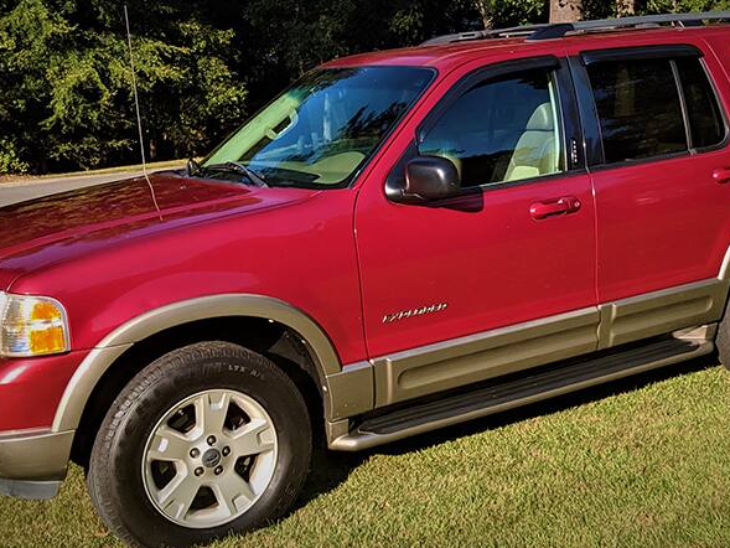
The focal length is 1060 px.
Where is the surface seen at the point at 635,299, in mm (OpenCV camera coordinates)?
(1306, 123, 5143)

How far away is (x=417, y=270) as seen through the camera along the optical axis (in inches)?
176

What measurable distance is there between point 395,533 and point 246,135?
7.67 feet

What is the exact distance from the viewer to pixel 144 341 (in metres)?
4.07

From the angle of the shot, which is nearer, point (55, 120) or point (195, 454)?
point (195, 454)

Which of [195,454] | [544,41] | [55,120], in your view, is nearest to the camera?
[195,454]

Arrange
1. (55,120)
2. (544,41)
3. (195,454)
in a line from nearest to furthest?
(195,454) < (544,41) < (55,120)

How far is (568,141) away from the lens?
16.3ft

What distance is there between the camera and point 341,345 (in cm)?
435

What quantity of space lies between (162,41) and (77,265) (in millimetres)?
25103

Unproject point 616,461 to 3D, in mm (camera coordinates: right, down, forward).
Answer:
(1132, 845, 4793)

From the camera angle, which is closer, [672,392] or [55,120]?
[672,392]

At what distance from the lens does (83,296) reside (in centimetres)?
381

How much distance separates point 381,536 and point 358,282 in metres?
1.02

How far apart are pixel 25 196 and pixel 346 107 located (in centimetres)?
1548

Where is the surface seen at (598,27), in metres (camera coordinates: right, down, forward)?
(1.20, -1.26, 5.45)

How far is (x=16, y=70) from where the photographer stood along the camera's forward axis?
24.7 meters

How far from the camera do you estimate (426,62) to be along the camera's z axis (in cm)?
490

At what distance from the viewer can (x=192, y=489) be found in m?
4.07

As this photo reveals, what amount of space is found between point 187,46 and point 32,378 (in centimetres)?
2590

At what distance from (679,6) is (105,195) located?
24.5 metres

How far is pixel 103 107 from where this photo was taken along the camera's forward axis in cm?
2555

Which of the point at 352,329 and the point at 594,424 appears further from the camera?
the point at 594,424
